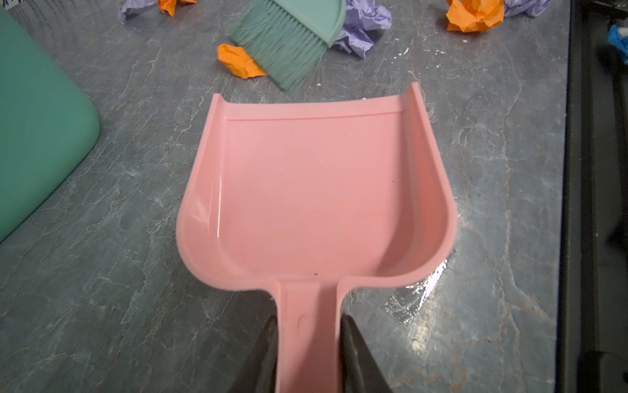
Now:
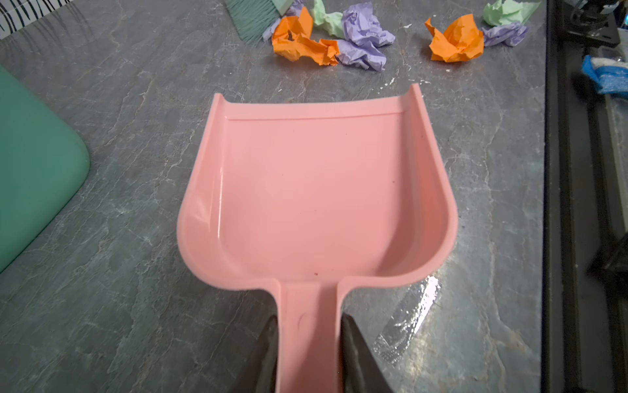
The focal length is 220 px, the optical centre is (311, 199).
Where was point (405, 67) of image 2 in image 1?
[420, 37]
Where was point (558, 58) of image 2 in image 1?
[583, 29]
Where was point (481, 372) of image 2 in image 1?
[495, 334]
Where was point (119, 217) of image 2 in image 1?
[130, 179]
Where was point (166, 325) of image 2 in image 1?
[178, 282]
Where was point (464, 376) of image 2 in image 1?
[477, 337]
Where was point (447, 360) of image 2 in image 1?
[460, 321]
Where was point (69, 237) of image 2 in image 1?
[81, 197]
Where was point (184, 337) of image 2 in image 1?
[196, 293]
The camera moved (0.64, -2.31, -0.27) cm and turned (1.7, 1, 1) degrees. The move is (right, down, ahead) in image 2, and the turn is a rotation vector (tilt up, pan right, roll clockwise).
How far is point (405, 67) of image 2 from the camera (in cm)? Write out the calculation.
Same point in image 1: (420, 37)
Lens distortion: small, but non-square pixels can throw off triangulation
Depth: about 29.0 cm
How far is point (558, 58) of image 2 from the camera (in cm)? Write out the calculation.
Same point in image 1: (583, 29)
Lens distortion: small, but non-square pixels can throw off triangulation
Depth: about 29.6 cm
